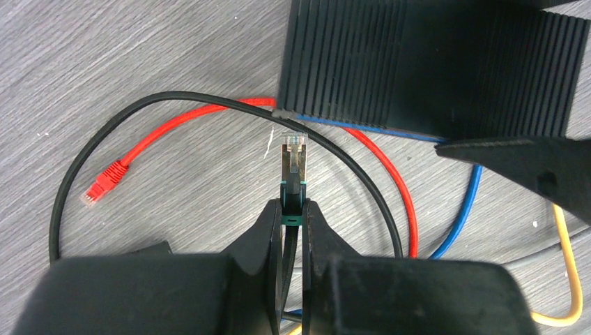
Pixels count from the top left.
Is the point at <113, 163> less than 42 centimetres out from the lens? Yes.
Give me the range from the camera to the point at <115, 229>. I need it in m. 0.256 metres.
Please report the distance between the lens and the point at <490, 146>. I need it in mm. 115 millimetres.
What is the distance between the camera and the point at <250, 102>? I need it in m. 0.229 metres.
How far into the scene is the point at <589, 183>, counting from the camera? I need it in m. 0.071 metres.
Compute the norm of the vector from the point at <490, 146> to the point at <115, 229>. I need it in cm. 27.6 centimetres.
